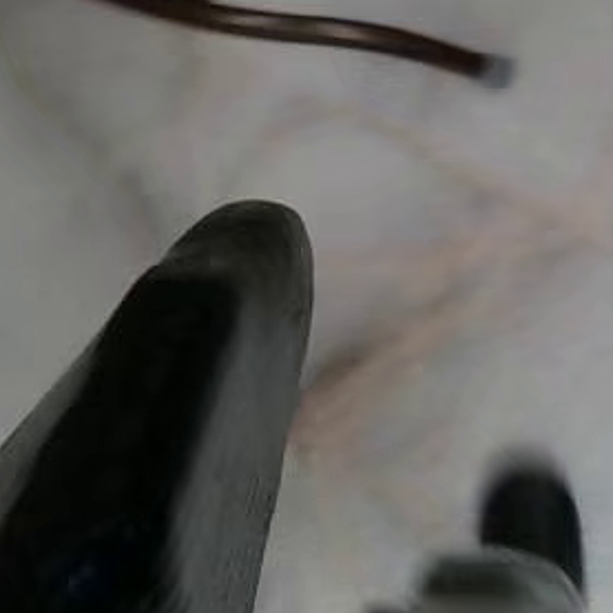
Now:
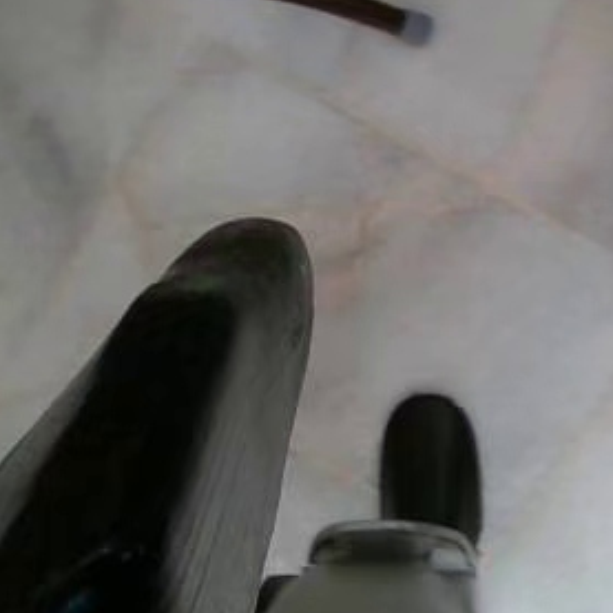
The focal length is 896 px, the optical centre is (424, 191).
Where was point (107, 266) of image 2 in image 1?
hidden
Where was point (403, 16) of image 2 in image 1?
[483, 60]
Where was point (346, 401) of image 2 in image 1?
[442, 447]
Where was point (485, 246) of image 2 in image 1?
[576, 287]
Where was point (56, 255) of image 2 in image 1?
hidden
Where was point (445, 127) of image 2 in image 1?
[530, 168]
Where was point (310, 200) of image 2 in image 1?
[399, 246]
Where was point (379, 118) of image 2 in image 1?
[464, 162]
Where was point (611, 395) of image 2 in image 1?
out of view
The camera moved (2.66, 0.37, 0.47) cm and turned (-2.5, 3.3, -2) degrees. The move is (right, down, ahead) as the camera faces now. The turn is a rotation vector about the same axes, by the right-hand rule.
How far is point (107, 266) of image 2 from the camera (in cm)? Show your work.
In image 1: hidden, so can't triangulate
Estimated depth: about 69.6 cm
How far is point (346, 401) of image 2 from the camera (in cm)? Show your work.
In image 1: (442, 447)
Lens distortion: small
Corrected for the turn = (442, 447) rotated by (2.5, -3.3, 2) degrees = (382, 405)
Parallax in x = 382 - 346 = 36 px
Pixels from centre = 382 - 424 = -42 px
Depth = (focal length * move right - pixels from centre * move ahead) / parallax = (896 * 2.66 - (-42) * 0.47) / 36 = (2383.36 - (-19.74)) / 36 = 2403.1 / 36 = 66.8 cm
